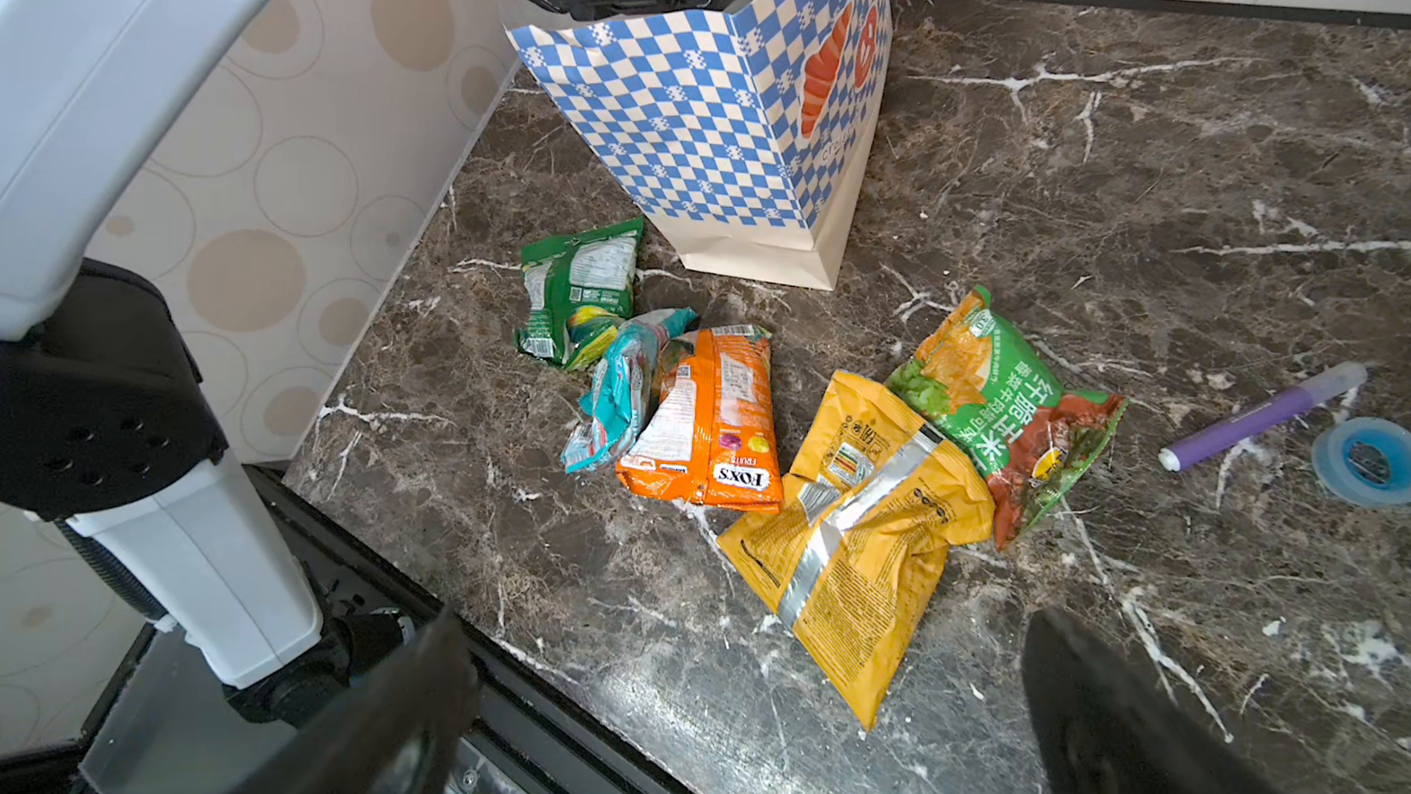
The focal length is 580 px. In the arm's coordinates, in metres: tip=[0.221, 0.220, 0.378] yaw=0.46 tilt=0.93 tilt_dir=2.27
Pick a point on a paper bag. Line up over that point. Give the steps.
Paper bag: at (719, 106)
Where the gripper would land: (899, 615)
Gap right in the image ≈ -0.066 m
Gap up in the image ≈ 0.256 m
Image right, in the arm's axes = (cos(yaw), sin(yaw)) = (cos(0.46), sin(0.46)) = (0.896, 0.444)
Image up, in the arm's axes = (-sin(yaw), cos(yaw)) = (-0.444, 0.896)
Move = gap right * image right + gap up * image up = -0.066 * (0.896, 0.444) + 0.256 * (-0.444, 0.896) = (-0.173, 0.200) m
New position = tip + move = (0.221, 0.220) + (-0.173, 0.200) = (0.048, 0.420) m
Length of the move = sqrt((-0.173)^2 + 0.200^2) = 0.264 m
Lined up before moving (within 0.02 m)? 0.264 >= 0.02, so no
